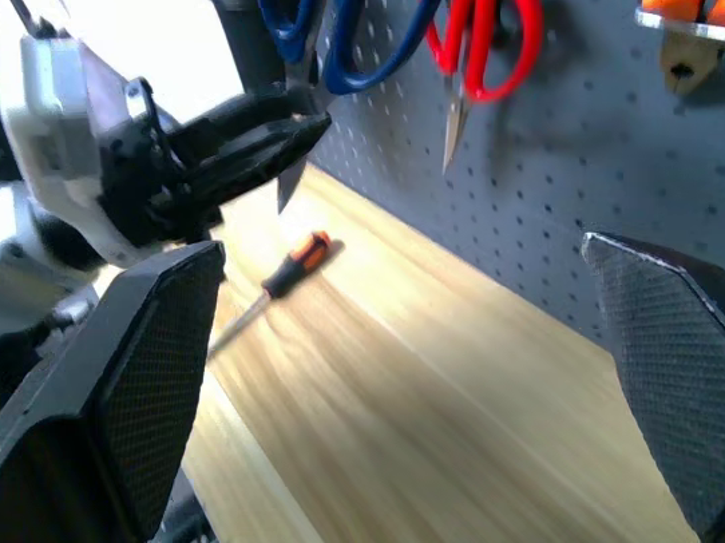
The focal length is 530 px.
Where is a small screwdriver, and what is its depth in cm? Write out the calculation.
Position in the image: (301, 262)
Edge pixels: (216, 337), (328, 239)
Size in pixels = sqrt((328 - 216)^2 + (337 - 239)^2) = 149 px
Physical size ≈ 14.3 cm
Distance from the camera = focal length * physical size / size in pixels = 530 * 14.3 / 149 = 50.9 cm
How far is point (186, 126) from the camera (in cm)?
23.7
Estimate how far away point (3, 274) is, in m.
0.25
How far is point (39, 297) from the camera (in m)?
0.27
